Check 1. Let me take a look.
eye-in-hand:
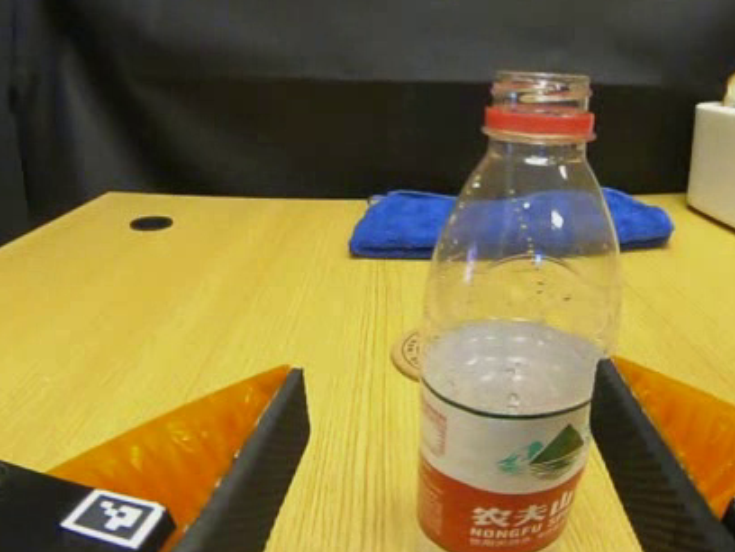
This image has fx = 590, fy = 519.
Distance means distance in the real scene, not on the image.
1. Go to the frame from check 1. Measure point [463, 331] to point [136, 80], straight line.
They're about 0.774 m apart.
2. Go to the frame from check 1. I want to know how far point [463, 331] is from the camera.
That's 0.154 m.
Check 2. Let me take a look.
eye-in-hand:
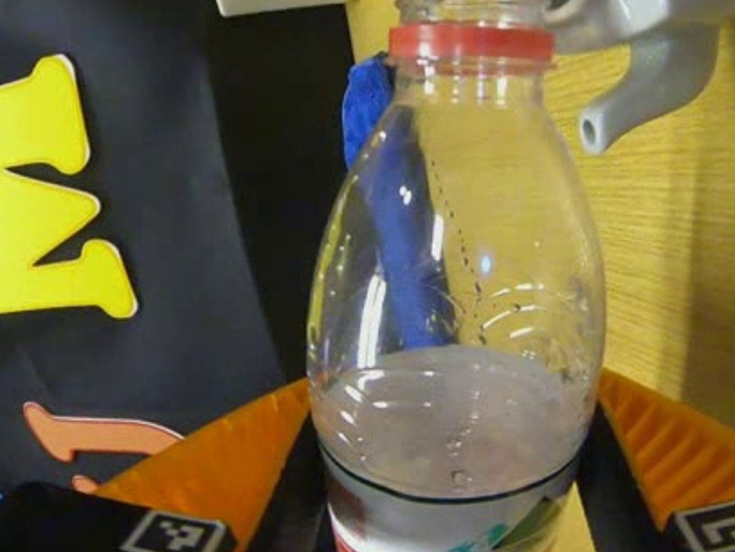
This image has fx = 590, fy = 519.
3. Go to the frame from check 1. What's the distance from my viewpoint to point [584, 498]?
0.247 m.
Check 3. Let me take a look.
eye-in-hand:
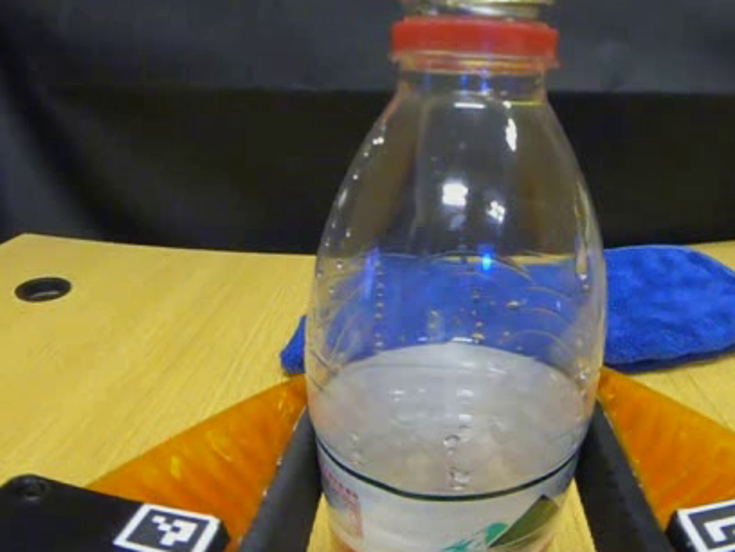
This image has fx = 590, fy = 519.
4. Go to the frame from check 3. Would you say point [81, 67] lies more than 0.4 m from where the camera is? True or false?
true
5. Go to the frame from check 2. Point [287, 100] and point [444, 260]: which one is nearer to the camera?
Point [444, 260] is closest.
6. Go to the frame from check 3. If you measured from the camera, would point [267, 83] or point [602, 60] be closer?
That's point [602, 60].
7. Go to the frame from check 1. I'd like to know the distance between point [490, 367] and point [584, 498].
The distance is about 0.152 m.
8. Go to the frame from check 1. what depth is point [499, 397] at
Estimated at 0.153 m.
